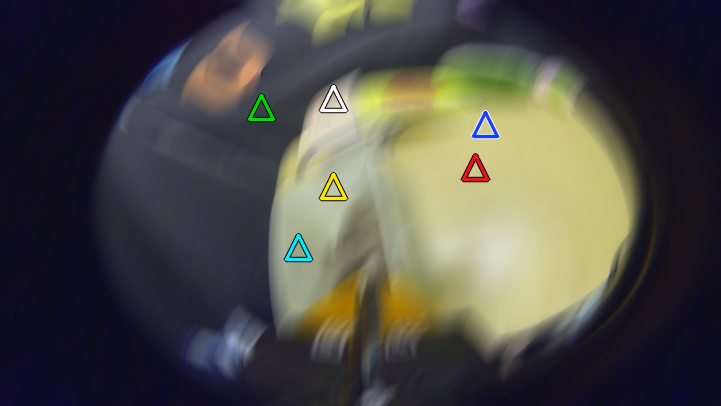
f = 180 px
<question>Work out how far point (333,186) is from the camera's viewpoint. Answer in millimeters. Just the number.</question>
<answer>282</answer>
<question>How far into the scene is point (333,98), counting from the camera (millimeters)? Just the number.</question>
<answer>413</answer>
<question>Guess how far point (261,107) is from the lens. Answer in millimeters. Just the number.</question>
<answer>471</answer>
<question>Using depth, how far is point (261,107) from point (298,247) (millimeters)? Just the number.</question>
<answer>578</answer>
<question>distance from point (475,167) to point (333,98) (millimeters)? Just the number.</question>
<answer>412</answer>
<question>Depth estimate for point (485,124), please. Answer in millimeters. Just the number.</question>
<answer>316</answer>
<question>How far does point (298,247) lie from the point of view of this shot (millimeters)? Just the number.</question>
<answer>286</answer>
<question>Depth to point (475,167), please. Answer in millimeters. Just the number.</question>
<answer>305</answer>
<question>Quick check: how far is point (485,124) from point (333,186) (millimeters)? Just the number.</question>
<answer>373</answer>
